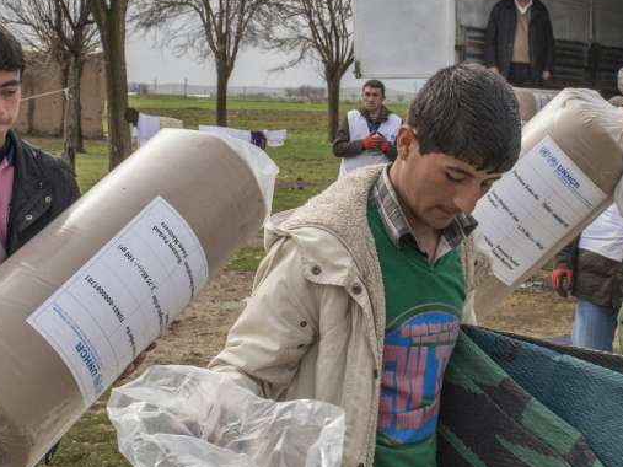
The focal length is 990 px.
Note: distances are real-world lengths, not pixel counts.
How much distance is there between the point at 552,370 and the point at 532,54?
7201mm

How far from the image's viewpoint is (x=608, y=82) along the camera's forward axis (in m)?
10.0

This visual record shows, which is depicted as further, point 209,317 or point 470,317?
point 209,317

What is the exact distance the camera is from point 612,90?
393 inches

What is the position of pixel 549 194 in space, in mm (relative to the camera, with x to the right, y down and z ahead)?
(723, -116, 2951)

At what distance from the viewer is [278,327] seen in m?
1.67

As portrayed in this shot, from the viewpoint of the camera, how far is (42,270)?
1.95 m

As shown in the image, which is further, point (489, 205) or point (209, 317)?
point (209, 317)

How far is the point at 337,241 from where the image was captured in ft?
5.49

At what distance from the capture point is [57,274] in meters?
1.94

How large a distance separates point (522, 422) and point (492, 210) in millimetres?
1274

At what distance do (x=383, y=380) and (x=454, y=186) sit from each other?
0.38 meters

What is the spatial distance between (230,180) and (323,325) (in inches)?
24.8

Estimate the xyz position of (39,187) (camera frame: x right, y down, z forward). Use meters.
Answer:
(-0.63, -0.11, 2.35)

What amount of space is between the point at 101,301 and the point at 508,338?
2.57 feet

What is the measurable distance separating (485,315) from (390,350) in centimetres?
140

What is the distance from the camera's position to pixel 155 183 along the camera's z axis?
211 centimetres

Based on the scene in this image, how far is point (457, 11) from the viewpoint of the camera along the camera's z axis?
884 centimetres

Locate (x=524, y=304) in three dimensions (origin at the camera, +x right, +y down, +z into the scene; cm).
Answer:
(181, 61, 836)

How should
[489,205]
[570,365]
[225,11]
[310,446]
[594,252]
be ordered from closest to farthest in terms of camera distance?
[310,446] → [570,365] → [489,205] → [594,252] → [225,11]

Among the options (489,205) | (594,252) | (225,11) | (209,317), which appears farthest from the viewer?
(225,11)

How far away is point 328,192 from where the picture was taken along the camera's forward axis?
1809 millimetres

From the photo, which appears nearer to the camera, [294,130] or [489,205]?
[489,205]
